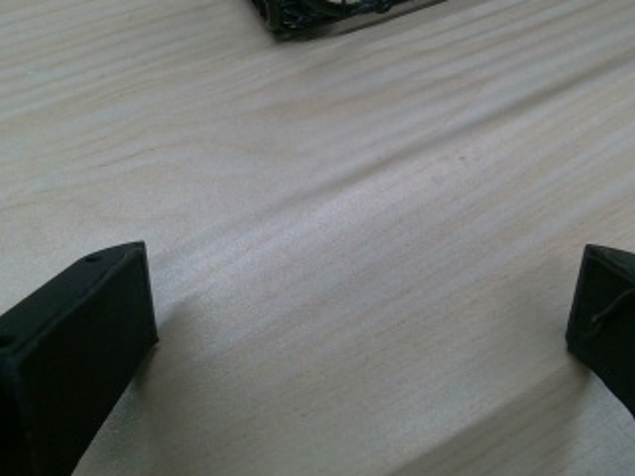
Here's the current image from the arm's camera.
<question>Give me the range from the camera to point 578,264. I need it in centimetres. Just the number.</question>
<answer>10.7</answer>
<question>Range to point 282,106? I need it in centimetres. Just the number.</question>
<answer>13.1</answer>
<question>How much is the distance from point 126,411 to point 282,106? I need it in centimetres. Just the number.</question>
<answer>9.2</answer>
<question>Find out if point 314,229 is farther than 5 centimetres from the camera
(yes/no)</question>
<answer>Yes.</answer>
